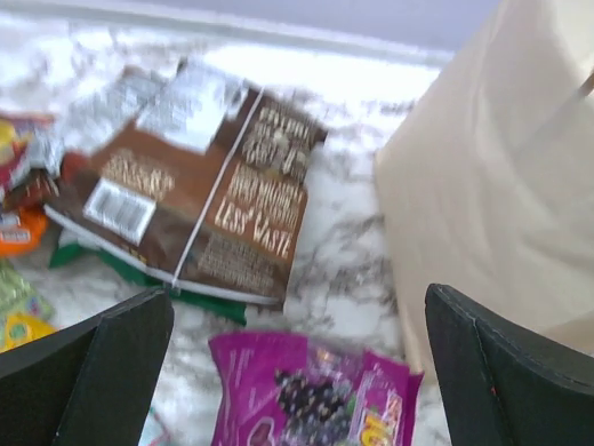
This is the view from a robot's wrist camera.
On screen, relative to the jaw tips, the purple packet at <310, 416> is lower.
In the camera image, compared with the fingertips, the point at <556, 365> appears lower.
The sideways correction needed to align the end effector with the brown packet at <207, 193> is 7.8 centimetres left.
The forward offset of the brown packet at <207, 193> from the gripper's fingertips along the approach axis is 16.8 centimetres.
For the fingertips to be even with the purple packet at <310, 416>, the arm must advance 3.7 centimetres.
